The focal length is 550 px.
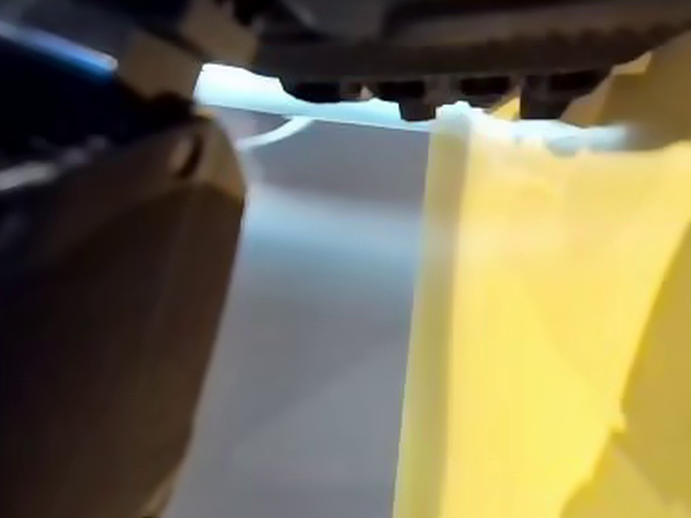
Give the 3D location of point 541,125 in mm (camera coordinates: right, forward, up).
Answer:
(48, 130, 32)

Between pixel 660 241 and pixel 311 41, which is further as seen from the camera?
pixel 660 241

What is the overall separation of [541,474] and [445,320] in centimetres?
5.2

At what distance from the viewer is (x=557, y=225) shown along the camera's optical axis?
12.1cm

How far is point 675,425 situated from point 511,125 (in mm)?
84

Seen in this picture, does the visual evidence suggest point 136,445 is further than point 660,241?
No

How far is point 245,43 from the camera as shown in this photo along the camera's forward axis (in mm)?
63

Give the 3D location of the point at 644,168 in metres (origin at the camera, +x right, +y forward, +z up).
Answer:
(0.055, 0.098, 0.017)

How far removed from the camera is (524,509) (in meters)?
0.13

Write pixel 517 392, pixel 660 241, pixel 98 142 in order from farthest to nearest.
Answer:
pixel 517 392 → pixel 660 241 → pixel 98 142

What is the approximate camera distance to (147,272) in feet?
0.17

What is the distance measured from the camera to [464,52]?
0.214 feet

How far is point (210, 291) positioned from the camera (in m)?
0.07

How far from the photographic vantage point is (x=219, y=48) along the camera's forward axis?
60 mm

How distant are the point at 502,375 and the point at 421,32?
0.10 metres

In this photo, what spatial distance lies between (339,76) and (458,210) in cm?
9.7

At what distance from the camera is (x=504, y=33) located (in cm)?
5.9

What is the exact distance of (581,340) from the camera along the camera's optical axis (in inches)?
4.42

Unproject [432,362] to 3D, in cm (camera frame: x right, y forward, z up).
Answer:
(2.7, 17.3, -3.2)

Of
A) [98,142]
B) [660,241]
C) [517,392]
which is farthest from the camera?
[517,392]

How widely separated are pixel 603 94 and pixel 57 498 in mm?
114

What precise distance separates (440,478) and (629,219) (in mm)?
101
